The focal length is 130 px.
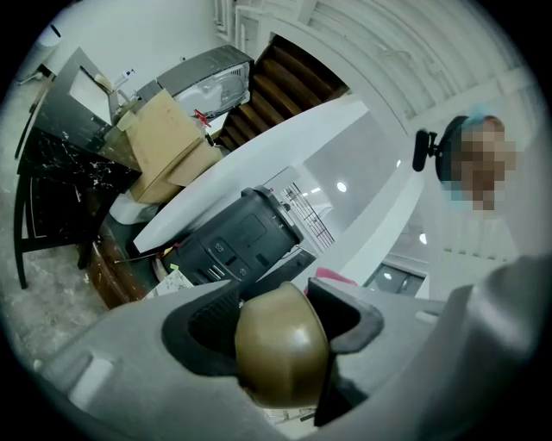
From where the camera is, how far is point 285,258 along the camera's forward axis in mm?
1359

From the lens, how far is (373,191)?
405.7 cm

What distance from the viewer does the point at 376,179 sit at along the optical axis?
145.96 inches

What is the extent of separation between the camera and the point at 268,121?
5.901 feet

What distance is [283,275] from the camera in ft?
3.72

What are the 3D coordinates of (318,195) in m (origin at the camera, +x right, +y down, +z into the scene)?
(1.893, -0.983, 5.441)

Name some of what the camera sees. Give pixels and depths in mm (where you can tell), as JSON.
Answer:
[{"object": "cardboard box", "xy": [168, 143], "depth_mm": 463}, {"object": "bowl", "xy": [281, 348]}]

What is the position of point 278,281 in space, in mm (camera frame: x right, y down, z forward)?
(28, 575, 1102)

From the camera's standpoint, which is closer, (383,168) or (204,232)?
(204,232)

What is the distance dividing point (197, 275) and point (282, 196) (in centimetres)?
502.4

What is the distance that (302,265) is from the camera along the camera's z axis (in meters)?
1.09

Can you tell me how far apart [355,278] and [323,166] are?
517.9cm

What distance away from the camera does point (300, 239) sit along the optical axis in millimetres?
918

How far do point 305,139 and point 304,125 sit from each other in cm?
42.8

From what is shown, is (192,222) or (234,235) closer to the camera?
(234,235)

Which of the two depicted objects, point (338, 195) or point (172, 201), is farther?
point (338, 195)

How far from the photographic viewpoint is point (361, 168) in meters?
3.90

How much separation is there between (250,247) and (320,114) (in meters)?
1.11
